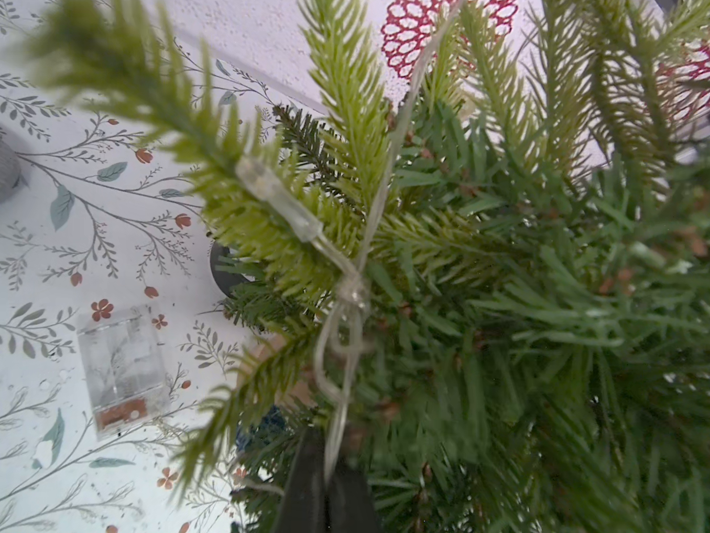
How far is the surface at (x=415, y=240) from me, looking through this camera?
Roughly 9.2 cm.
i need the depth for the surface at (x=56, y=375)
Somewhere near 25.1 cm.
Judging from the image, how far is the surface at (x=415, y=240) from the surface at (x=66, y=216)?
Just about 32.7 cm.
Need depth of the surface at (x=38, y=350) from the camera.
It's roughly 24.9 cm from the lens.
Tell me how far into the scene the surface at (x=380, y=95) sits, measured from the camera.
Somewhere near 9.2 cm.
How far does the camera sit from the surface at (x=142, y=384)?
Close to 27.2 cm.
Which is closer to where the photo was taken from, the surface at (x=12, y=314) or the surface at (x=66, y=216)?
Pretty sure it's the surface at (x=12, y=314).
